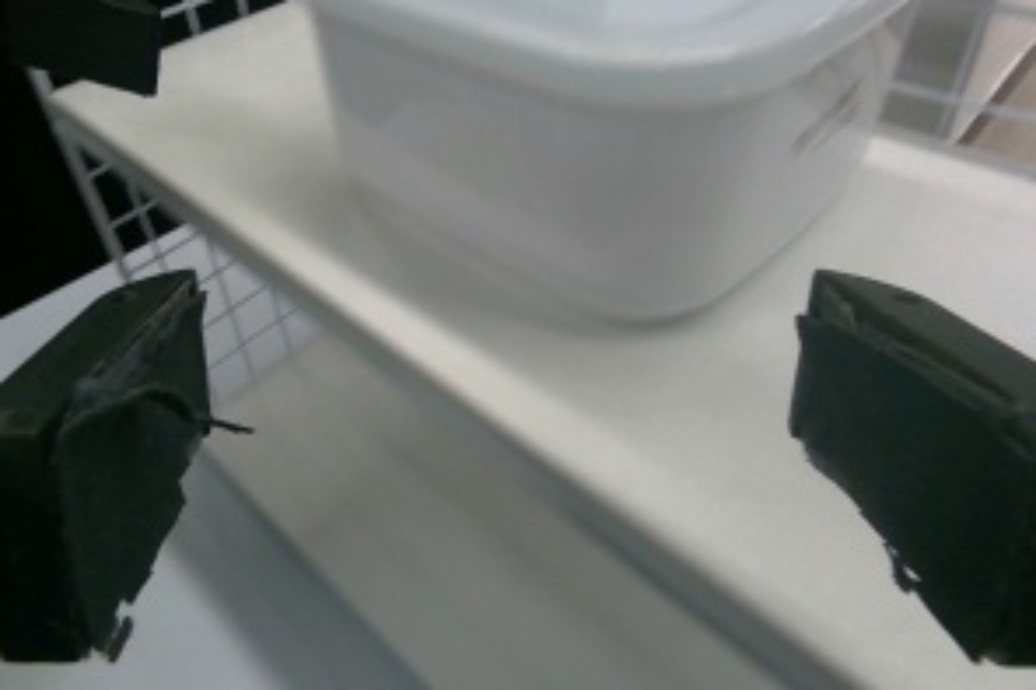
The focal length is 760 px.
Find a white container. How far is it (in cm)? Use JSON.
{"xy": [610, 40], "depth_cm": 12.3}
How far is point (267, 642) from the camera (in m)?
0.323
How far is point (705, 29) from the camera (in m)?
0.124
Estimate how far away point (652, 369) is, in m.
0.152
